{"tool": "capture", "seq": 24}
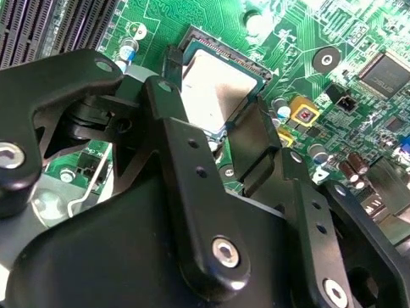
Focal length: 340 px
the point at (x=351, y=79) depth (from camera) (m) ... 0.155
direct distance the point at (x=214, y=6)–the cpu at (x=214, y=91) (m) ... 0.034
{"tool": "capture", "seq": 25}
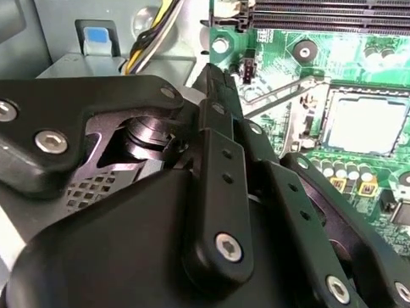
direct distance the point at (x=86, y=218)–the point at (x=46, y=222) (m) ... 0.010
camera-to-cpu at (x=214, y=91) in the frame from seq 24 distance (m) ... 0.147
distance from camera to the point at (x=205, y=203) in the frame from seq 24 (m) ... 0.076
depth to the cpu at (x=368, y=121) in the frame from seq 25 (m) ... 0.184
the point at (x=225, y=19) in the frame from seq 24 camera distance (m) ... 0.133
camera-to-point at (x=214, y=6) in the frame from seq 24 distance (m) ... 0.130
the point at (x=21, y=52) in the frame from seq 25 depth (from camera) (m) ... 0.192
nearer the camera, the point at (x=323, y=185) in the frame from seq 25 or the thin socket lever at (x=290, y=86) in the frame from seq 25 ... point at (x=323, y=185) in the frame from seq 25
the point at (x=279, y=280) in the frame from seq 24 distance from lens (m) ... 0.079
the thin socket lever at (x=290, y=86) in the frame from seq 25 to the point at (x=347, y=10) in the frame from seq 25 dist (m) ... 0.046
